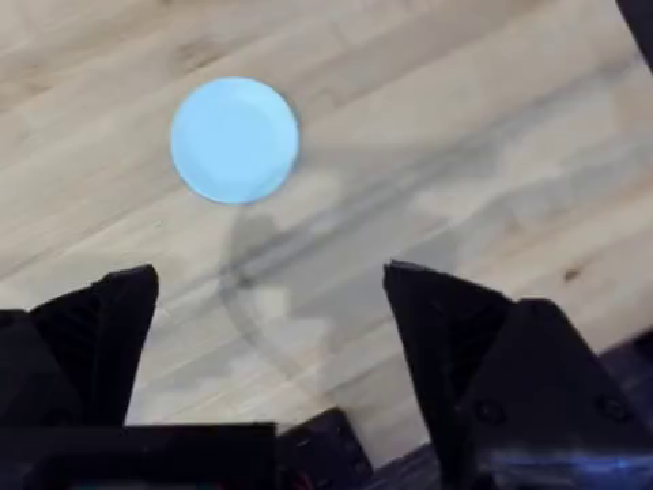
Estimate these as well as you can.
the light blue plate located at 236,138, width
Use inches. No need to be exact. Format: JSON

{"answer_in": 5}

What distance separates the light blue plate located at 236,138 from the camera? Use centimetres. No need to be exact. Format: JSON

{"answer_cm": 45}

